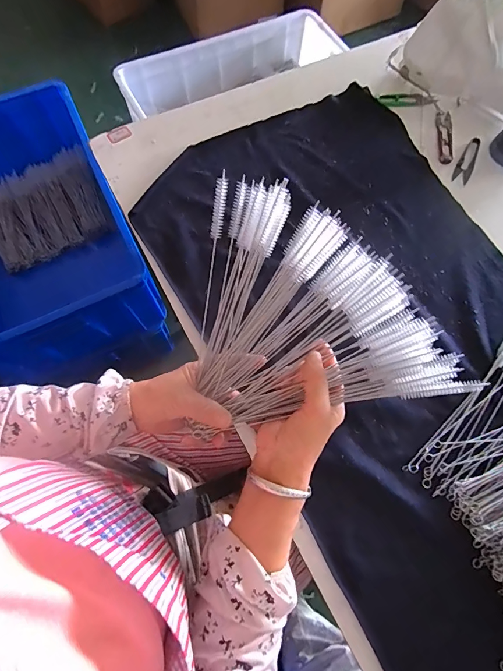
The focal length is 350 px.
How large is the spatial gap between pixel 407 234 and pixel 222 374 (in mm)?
375

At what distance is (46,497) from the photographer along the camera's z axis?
254 mm

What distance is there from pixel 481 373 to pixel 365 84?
0.54 m

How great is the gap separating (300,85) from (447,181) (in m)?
0.30

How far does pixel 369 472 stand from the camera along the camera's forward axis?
0.43 m

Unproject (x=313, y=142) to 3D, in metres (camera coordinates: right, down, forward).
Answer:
(0.103, -0.319, 0.587)

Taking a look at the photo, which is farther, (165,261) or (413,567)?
(165,261)

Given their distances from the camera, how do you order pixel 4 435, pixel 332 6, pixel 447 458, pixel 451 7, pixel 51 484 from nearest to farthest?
pixel 51 484
pixel 4 435
pixel 447 458
pixel 451 7
pixel 332 6

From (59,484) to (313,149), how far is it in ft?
1.91

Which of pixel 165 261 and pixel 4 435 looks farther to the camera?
pixel 165 261

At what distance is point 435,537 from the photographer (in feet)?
1.33

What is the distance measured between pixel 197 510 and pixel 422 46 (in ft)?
2.60

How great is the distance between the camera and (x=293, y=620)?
2.951 ft

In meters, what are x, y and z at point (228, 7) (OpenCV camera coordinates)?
(-0.099, -1.410, 1.520)

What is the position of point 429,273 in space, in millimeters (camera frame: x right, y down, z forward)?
(262, -91, 519)

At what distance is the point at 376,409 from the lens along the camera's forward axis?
0.45 meters

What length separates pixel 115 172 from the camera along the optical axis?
551 mm

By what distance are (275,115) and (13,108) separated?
2.298 ft

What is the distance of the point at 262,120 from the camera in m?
0.60

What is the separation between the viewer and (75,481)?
29.4cm

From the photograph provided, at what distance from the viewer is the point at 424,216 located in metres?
0.55

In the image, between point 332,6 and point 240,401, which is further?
point 332,6

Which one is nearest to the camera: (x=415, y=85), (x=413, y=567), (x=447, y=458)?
(x=413, y=567)
